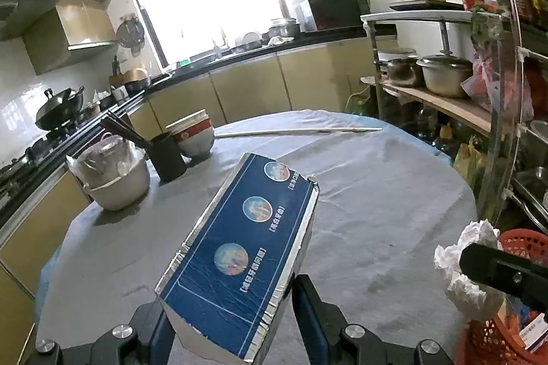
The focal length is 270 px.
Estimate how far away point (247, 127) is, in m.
0.775
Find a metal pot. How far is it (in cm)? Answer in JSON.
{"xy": [404, 71], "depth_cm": 76.7}
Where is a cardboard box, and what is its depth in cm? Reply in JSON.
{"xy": [222, 291], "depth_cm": 8.5}
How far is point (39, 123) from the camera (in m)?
1.028
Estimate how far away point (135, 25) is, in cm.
167.3
